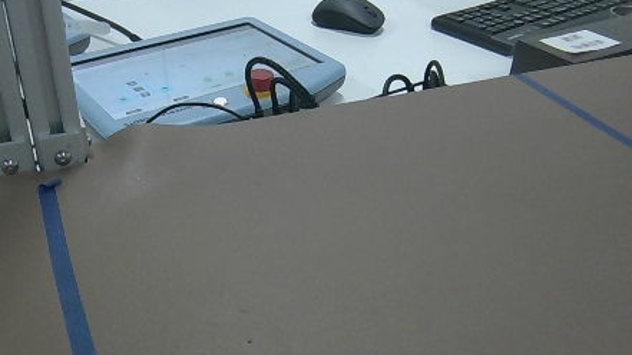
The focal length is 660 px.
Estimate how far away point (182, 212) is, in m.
0.396
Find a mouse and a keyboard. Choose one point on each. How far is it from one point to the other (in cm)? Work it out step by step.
Mouse: pixel (341, 12), depth ≈ 92.6 cm
Keyboard: pixel (495, 25), depth ≈ 90.7 cm
Offset across the image ≈ 20.8 cm
Depth offset = 92.6 − 90.7 = 1.9 cm
Total distance = √(offset across the image² + depth offset²) = √(20.8² + 1.9²) = 20.9 cm
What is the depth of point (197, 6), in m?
1.015
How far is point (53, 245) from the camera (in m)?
0.369
